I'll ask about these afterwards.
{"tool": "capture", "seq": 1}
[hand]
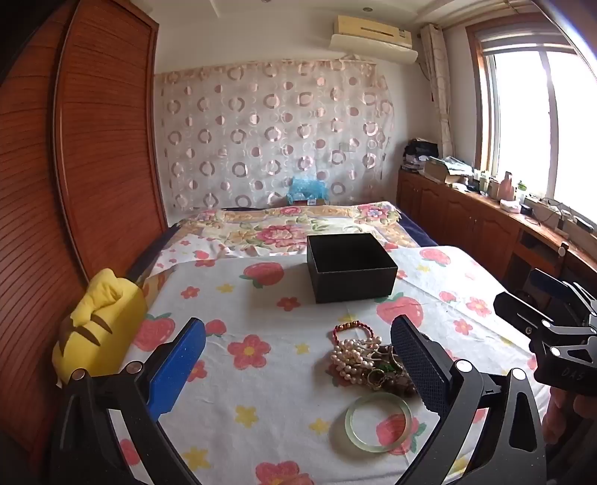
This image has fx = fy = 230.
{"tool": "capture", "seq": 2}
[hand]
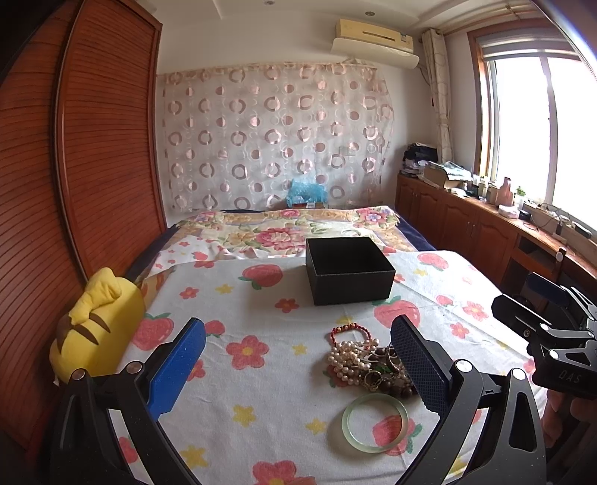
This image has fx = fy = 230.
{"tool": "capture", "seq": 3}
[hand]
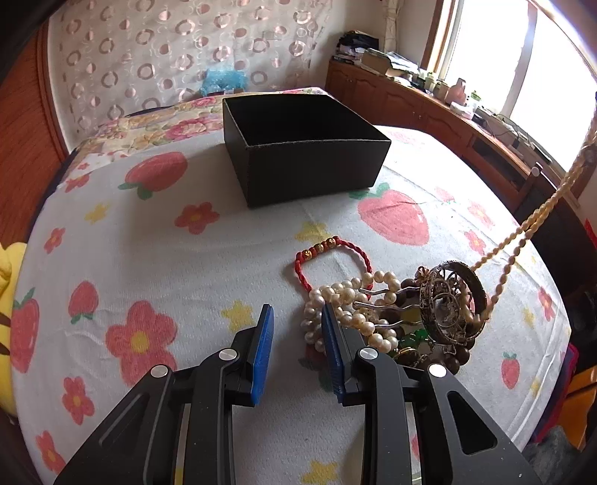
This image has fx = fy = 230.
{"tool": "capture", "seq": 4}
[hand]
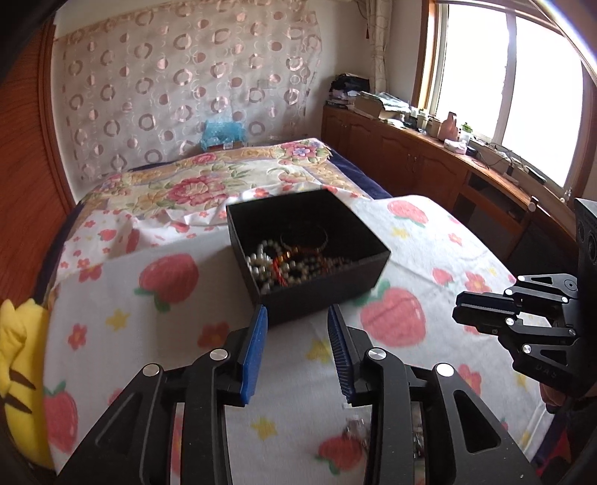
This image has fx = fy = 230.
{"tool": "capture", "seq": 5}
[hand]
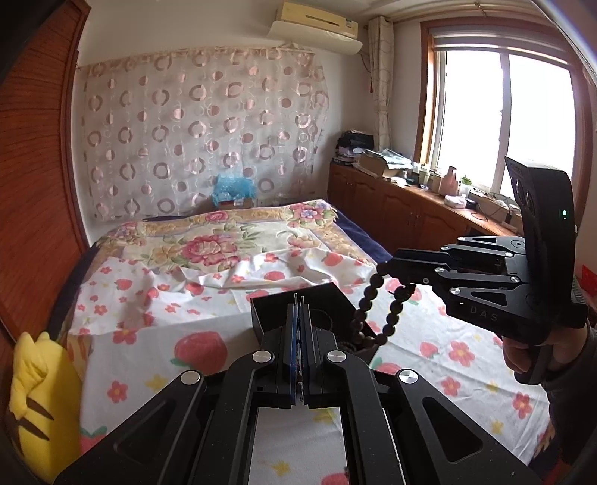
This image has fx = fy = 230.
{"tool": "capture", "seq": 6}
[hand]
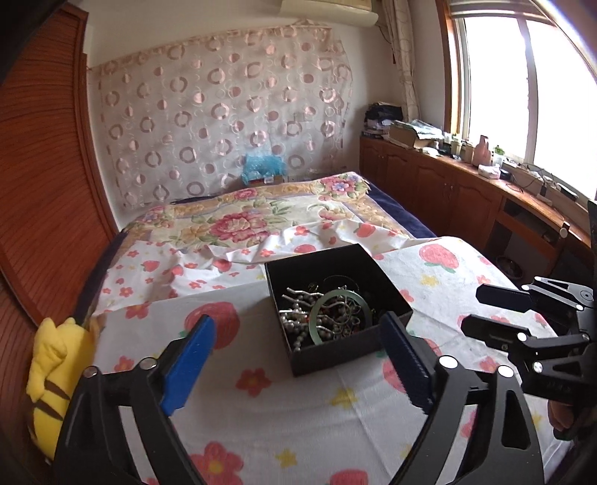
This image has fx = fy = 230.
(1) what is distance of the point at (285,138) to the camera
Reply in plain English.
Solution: I'd say 73.0 inches.
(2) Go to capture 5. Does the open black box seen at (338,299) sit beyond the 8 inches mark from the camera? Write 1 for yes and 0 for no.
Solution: 1
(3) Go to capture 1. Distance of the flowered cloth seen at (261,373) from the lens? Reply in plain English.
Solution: The depth is 9.4 inches.
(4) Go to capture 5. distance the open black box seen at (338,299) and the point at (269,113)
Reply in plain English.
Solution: Somewhere around 75.8 inches.
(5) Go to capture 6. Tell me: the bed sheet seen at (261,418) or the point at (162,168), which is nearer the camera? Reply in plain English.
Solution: Going with the bed sheet seen at (261,418).
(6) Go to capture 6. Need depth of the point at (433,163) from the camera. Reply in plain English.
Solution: Roughly 50.5 inches from the viewpoint.
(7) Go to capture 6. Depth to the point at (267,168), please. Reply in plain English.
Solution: 74.0 inches from the camera.
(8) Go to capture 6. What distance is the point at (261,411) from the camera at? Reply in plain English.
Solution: 7.1 inches from the camera.
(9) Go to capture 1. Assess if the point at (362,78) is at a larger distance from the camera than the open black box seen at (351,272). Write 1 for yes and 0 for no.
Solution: 1
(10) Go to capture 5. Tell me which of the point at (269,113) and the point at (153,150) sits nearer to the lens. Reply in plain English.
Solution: The point at (153,150) is nearer.
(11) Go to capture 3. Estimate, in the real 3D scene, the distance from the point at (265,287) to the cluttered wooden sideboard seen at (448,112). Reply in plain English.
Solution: I'd say 56.7 inches.
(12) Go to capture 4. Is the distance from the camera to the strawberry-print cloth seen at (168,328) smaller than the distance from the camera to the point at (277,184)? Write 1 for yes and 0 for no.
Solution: 1
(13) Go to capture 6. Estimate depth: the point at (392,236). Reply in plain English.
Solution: 28.8 inches or so.
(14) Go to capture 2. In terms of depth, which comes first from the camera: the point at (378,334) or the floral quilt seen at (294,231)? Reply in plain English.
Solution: The point at (378,334), it seems.
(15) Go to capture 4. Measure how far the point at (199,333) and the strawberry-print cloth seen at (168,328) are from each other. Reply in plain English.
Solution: I'd say 1.3 inches.
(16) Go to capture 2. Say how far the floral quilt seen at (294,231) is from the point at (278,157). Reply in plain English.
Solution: I'd say 41.4 inches.
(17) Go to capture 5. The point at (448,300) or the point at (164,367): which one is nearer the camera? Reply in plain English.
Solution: The point at (448,300), I think.
